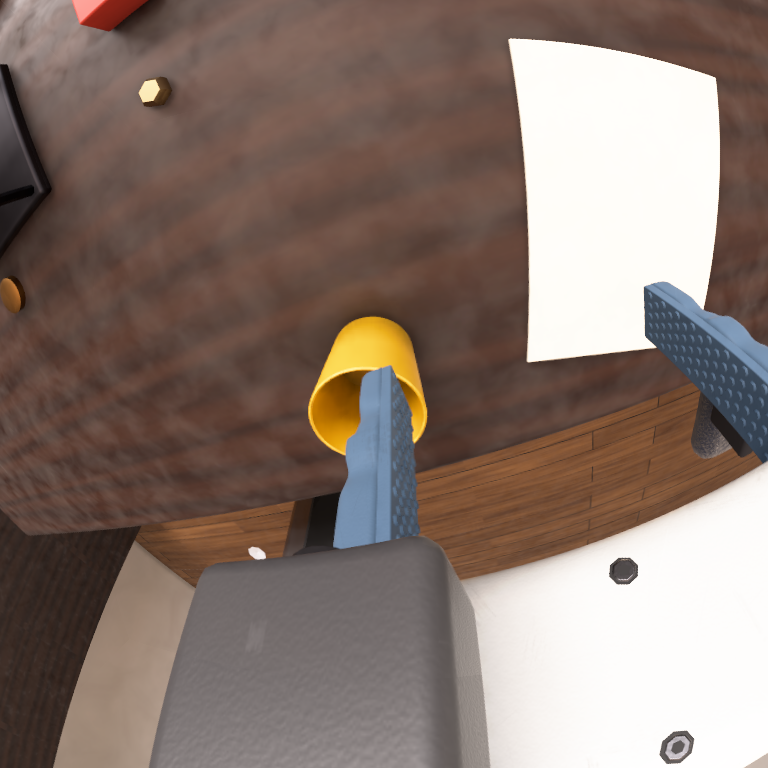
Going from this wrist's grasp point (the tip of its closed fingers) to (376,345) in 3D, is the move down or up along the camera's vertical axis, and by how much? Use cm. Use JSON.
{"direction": "up", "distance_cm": 2.4}

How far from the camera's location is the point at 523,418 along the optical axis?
32.1cm

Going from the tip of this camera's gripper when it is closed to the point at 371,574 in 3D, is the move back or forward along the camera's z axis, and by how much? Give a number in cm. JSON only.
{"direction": "back", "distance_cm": 10.4}

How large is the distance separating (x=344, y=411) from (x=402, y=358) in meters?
0.065

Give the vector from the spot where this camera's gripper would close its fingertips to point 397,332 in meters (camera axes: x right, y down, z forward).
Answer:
(0.002, -0.037, 0.120)

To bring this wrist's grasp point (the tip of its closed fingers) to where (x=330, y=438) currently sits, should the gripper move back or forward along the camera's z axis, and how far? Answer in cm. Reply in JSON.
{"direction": "forward", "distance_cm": 10.1}

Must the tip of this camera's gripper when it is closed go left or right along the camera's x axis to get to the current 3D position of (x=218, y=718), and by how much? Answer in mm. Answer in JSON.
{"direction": "left", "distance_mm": 22}

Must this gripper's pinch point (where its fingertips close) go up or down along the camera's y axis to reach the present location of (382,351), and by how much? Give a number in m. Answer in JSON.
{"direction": "up", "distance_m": 0.020}

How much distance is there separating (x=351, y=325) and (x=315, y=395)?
0.072 metres

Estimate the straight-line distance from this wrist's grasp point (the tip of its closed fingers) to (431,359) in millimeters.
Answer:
157

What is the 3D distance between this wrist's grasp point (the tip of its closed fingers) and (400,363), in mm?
82

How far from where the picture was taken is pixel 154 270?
0.248 m

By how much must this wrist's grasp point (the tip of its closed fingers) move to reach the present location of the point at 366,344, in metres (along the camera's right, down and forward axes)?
(-0.018, -0.025, 0.090)

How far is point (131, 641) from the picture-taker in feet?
5.121

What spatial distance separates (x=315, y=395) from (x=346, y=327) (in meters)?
0.074

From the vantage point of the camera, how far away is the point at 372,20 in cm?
15.4

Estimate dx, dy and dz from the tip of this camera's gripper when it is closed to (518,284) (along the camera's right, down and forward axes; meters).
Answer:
(0.090, -0.073, 0.116)

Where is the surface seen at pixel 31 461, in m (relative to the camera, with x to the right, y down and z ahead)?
(-0.552, 0.121, 0.399)

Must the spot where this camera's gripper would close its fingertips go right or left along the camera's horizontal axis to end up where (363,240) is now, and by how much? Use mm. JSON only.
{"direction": "left", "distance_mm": 21}

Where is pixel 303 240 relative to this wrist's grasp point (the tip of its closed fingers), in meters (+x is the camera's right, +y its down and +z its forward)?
(-0.062, -0.099, 0.103)
